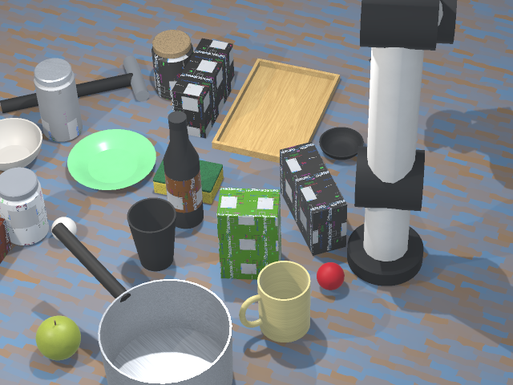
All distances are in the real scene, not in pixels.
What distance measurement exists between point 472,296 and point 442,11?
18.32 inches

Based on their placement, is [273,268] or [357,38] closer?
[273,268]

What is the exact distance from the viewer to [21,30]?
104.13 inches

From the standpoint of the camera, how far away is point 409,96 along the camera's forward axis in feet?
6.106

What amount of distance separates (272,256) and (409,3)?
54.1 cm

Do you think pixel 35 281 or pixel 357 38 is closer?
pixel 35 281

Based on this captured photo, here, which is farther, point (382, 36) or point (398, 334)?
point (398, 334)

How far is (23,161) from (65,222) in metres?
0.180

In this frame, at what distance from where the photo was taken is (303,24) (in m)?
2.634

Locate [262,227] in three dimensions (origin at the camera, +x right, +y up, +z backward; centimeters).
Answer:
(1.0, -5.5, -205.7)

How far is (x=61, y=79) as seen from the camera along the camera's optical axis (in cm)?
230.0

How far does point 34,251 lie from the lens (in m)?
2.207

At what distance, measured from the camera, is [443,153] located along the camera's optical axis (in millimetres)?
2351

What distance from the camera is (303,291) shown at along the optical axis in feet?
6.767

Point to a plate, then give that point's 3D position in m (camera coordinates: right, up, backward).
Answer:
[111,160], at (-0.264, 0.059, -2.358)

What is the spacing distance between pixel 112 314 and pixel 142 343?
0.099 m

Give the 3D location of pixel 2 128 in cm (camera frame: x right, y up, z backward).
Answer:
(-46.8, 11.8, -238.7)

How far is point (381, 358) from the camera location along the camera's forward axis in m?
2.024
